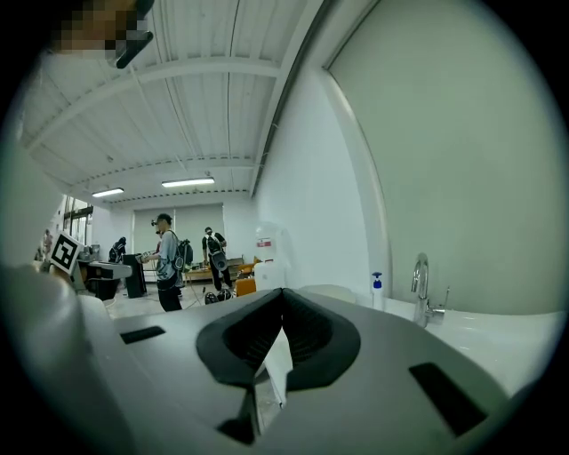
Input: Of the two, point (185,304) and point (265,277), which is closest to the camera?
A: point (265,277)
B: point (185,304)
Output: A
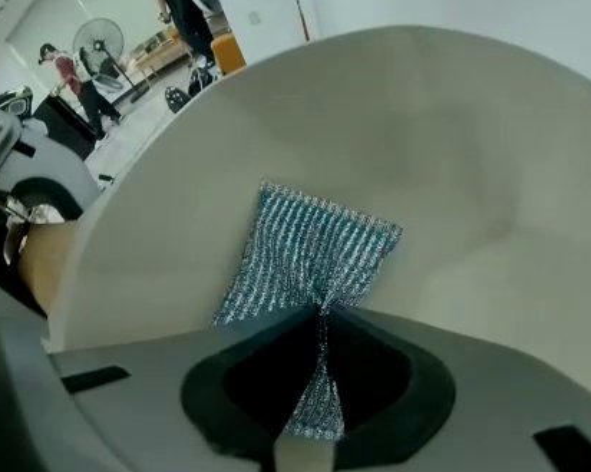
Input: Of the two, point (169,76) and point (379,108), which is closest to the camera?
A: point (379,108)
B: point (169,76)
Output: A
